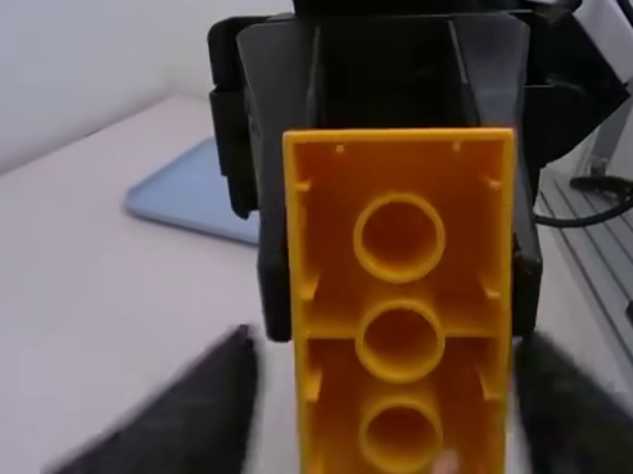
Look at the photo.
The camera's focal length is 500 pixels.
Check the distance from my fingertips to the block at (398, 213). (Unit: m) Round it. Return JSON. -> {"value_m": 0.03}
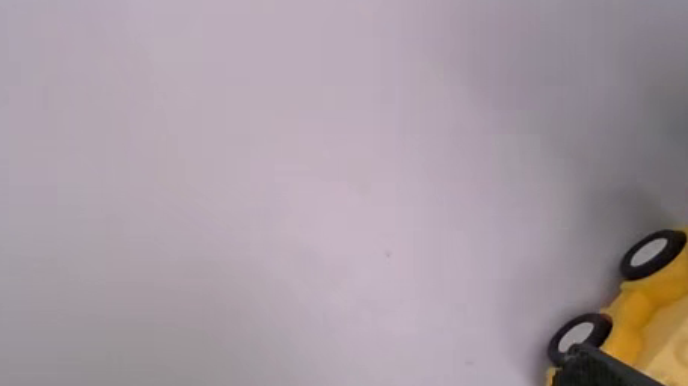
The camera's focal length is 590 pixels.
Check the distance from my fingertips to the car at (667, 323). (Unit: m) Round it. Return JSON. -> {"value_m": 0.19}
